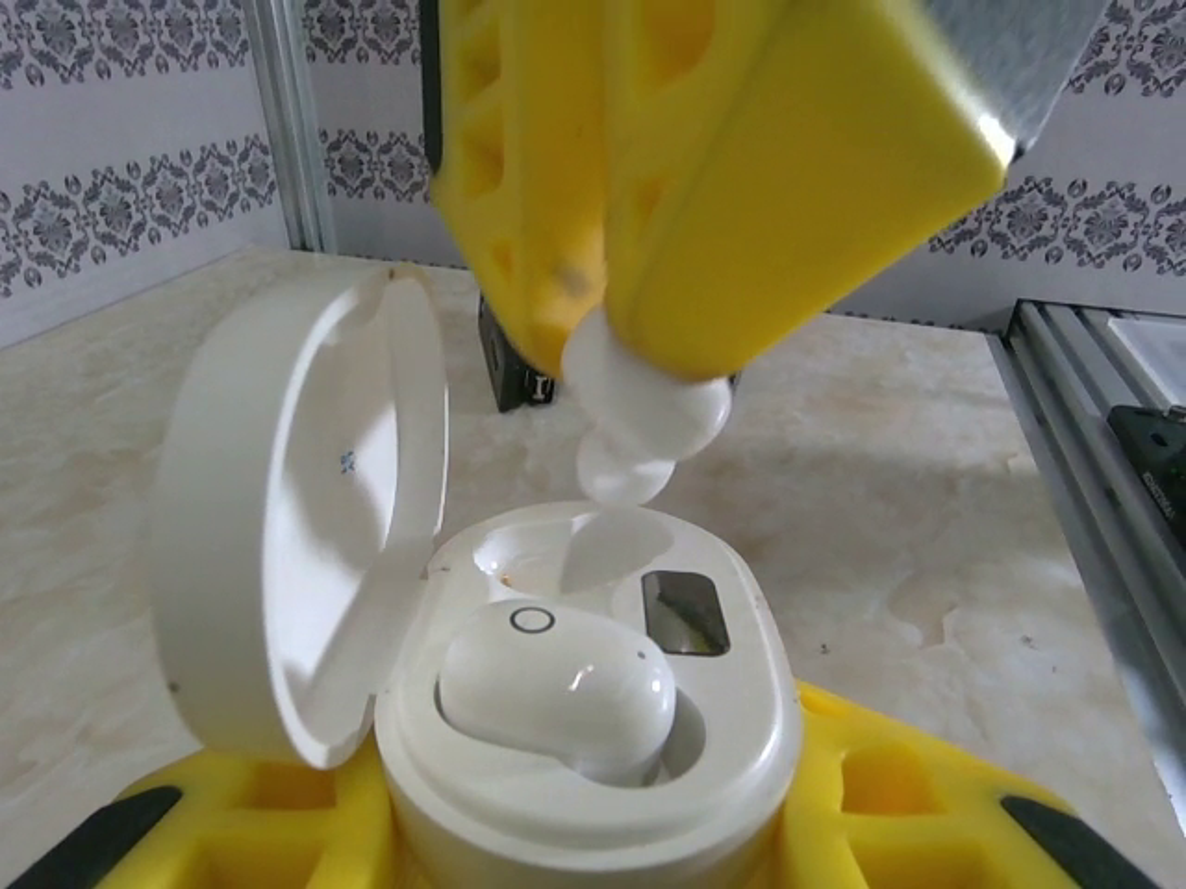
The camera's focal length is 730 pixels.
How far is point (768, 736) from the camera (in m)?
0.061
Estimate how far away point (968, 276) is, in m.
0.648
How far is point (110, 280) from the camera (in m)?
0.611
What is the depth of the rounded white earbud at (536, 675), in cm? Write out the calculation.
Actual size: about 2.1 cm
Opposite edges: (449, 644), (670, 723)
Size in the image = sqrt((670 - 449)^2 + (723 - 644)^2) = 235 px
Distance from the camera = focal length * actual size / size in the image = 730 * 2.1 / 235 = 6.5 cm
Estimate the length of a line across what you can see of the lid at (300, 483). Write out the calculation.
Actual size: about 4.0 cm
Opposite edges: (255, 756), (336, 272)
Size in the image = sqrt((336 - 255)^2 + (756 - 272)^2) = 491 px
